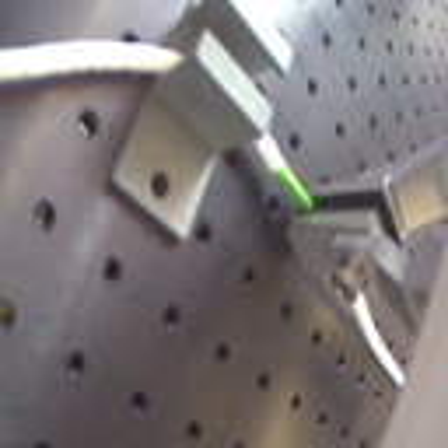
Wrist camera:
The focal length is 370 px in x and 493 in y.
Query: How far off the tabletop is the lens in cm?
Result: 11
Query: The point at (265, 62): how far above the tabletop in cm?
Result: 2
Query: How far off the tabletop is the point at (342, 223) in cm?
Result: 4
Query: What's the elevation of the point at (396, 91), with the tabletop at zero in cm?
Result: 0
